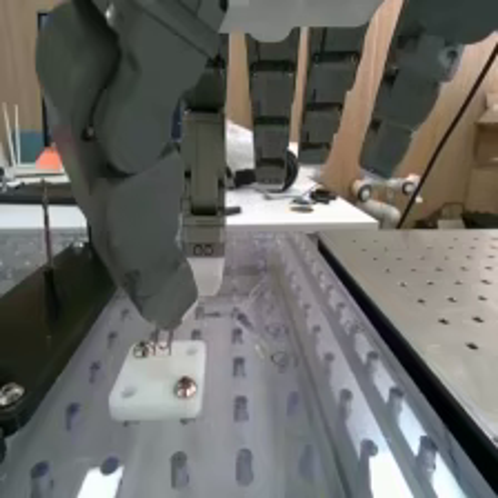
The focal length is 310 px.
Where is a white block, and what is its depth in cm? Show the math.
Pixel: (156, 392)
Edges: (115, 382), (202, 379)
Span in pixels = sqrt((202 - 115)^2 + (382 - 379)^2) = 87 px
Real span ≈ 3.9 cm
Depth = focal length * real span / span in pixels = 310 * 3.9 / 87 = 13.9 cm
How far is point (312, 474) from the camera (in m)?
0.110
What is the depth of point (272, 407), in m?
0.136
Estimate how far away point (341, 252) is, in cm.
31.2
